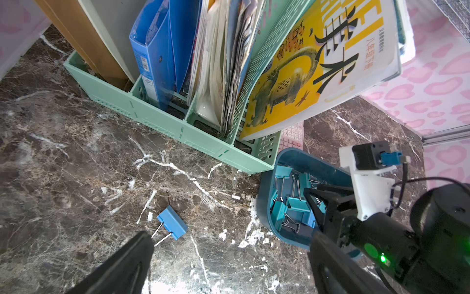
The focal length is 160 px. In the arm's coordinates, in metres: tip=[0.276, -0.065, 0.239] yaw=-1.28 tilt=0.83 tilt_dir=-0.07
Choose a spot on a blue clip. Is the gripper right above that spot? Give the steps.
Blue clip: pixel (175, 226)
Where the gripper would land: (184, 213)
Gap right in the picture ~ -0.016 m
Gap up in the picture ~ -0.016 m
Picture right, in the arm's axes = (cos(yaw), sin(yaw)) = (cos(-1.28), sin(-1.28)) = (0.287, -0.958)
Picture up, in the arm's axes = (-sin(yaw), cos(yaw)) = (0.958, 0.287)
Move = gap right * picture right + gap up * picture up = -0.016 * (0.287, -0.958) + (-0.016) * (0.958, 0.287) = (-0.020, 0.011) m
Goal = tip + move = (0.276, -0.065) + (-0.020, 0.011) = (0.256, -0.054) m
Length of the move = sqrt((-0.020)**2 + 0.011**2) = 0.023 m
Lined up (within 0.02 m)? 0.023 >= 0.02, so no
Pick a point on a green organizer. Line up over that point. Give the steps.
Green organizer: pixel (250, 156)
Where the gripper would land: (184, 213)
Gap right in the picture ~ 0.088 m
Gap up in the picture ~ 0.085 m
Picture right, in the arm's axes = (cos(yaw), sin(yaw)) = (cos(-1.28), sin(-1.28)) = (0.287, -0.958)
Picture up, in the arm's axes = (-sin(yaw), cos(yaw)) = (0.958, 0.287)
Move = gap right * picture right + gap up * picture up = 0.088 * (0.287, -0.958) + 0.085 * (0.958, 0.287) = (0.107, -0.060) m
Goal = tip + move = (0.276, -0.065) + (0.107, -0.060) = (0.383, -0.125) m
Length of the move = sqrt(0.107**2 + (-0.060)**2) = 0.123 m
Lined up already (within 0.02 m)? 0.123 >= 0.02, so no
